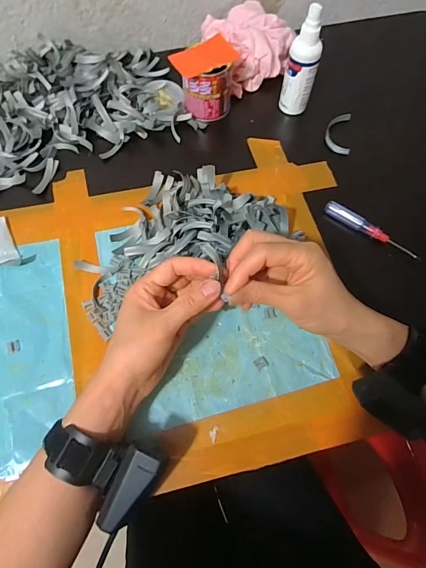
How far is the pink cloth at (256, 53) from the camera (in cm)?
51.1
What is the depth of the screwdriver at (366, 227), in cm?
41.9
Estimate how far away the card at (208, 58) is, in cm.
44.4
